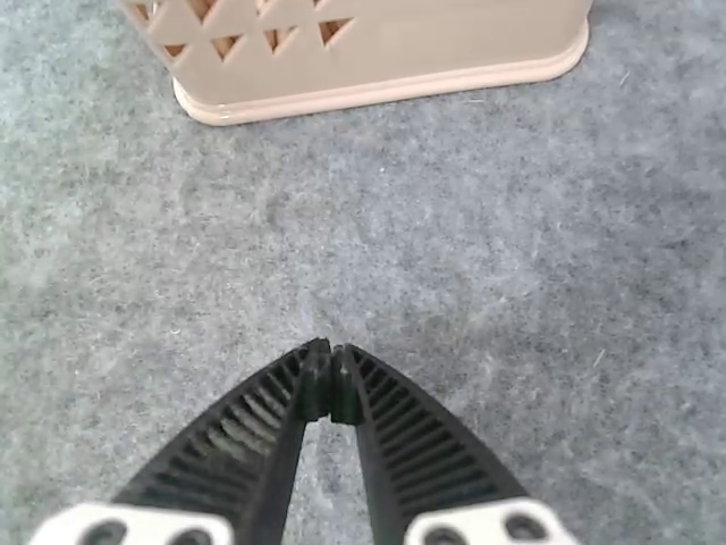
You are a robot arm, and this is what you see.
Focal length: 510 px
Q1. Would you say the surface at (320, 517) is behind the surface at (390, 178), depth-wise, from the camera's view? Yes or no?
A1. no

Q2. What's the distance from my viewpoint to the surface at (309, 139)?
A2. 18 centimeters

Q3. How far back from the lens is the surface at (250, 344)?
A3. 16 centimeters

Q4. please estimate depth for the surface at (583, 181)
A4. 17 centimeters

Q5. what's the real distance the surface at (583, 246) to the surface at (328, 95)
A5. 10 centimeters

